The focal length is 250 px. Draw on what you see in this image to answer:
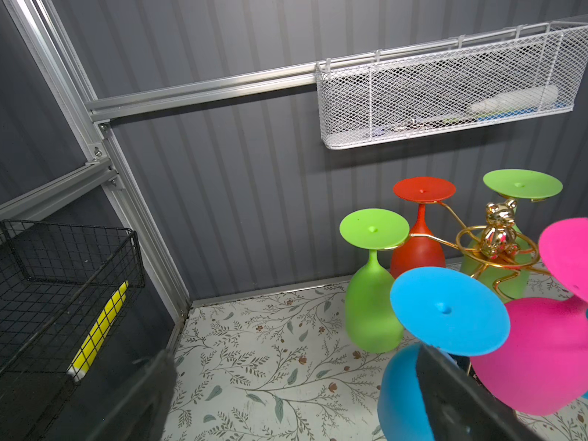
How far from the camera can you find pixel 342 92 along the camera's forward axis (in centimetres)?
36.5

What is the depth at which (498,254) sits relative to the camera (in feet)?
0.773

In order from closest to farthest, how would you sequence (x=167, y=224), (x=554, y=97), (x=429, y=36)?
(x=554, y=97)
(x=429, y=36)
(x=167, y=224)

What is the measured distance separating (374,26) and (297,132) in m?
0.212

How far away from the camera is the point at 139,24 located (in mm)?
417

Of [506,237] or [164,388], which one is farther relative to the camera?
[506,237]

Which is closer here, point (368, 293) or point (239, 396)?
point (368, 293)

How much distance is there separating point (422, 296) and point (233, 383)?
426 millimetres

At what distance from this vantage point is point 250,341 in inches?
21.42

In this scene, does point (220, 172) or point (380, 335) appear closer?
point (380, 335)

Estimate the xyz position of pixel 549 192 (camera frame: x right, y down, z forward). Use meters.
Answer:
(0.296, -0.030, 0.282)

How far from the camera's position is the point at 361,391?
42.6 centimetres

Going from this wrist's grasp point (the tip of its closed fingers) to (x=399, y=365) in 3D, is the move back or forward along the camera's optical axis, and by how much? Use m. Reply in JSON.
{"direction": "forward", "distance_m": 0.140}

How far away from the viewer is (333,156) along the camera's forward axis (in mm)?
534

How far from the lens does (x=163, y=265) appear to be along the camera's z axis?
62.2 cm

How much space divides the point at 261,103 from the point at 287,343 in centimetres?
45.9

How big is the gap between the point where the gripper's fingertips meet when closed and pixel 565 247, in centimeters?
20.2

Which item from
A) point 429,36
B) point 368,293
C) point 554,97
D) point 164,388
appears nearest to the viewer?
point 164,388

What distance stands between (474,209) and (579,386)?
51.1cm

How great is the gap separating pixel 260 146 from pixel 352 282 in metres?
0.326

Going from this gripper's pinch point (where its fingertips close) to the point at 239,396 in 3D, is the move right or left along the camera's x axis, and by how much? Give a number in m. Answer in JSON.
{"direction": "left", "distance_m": 0.100}

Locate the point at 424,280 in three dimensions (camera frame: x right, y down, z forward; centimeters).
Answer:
(10.8, 4.6, 20.3)

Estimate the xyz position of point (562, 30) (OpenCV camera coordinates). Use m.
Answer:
(0.367, -0.243, 0.333)

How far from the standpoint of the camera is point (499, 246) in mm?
233

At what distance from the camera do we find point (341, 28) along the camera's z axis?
0.427 m

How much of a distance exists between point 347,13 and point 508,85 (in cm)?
28.4

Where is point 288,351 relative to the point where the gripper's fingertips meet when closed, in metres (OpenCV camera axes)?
(-0.012, 0.201, 0.414)
